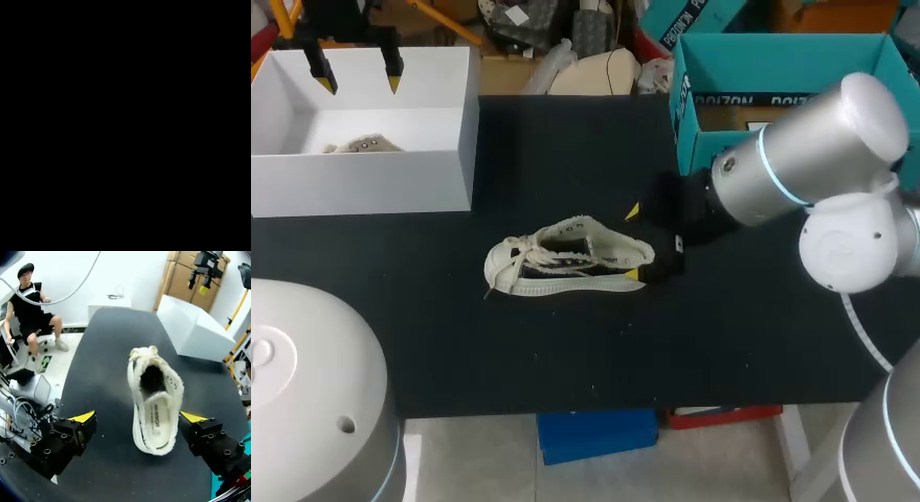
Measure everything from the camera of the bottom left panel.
- what is distance of the insole at column 154, row 418 to the camera
Give it in inches. Leave out the unit.
= 8.0
- Estimate the camera's range to the point at column 171, row 404. Give it in inches. Leave out the unit.
= 7.4
- Find the distance between the point at column 83, row 341 and the camera. Give it in inches. Leave out the unit.
= 14.3
- In this picture, how far from the camera is the point at column 156, row 424? Give it in inches. Leave out the unit.
= 7.9
- Looking at this photo, what's the depth of the point at column 94, row 298? Give it in inches. Leave out the unit.
= 41.2
